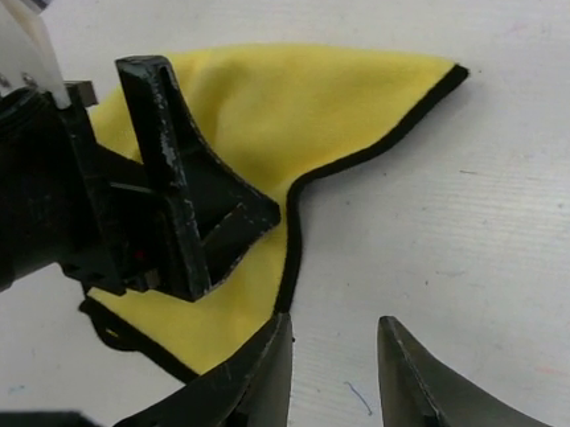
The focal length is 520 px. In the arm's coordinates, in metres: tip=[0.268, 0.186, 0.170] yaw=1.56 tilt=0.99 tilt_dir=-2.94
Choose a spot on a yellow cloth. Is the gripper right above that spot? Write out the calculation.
Yellow cloth: pixel (291, 113)
Spot straight below the gripper: (417, 318)
Error right in the picture ~ -0.067 m
Error up in the picture ~ 0.119 m
Picture right, in the arm's axes = (cos(yaw), sin(yaw)) = (cos(1.56), sin(1.56)) = (0.011, 1.000)
Picture up, in the arm's axes = (-sin(yaw), cos(yaw)) = (-1.000, 0.011)
Move = error right * picture right + error up * picture up = -0.067 * (0.011, 1.000) + 0.119 * (-1.000, 0.011) = (-0.120, -0.066) m
Goal = tip + move = (0.268, 0.186) + (-0.120, -0.066) = (0.148, 0.120) m
Length of the move = sqrt((-0.120)**2 + (-0.066)**2) = 0.137 m
Lined up (within 0.02 m)? 0.137 >= 0.02, so no
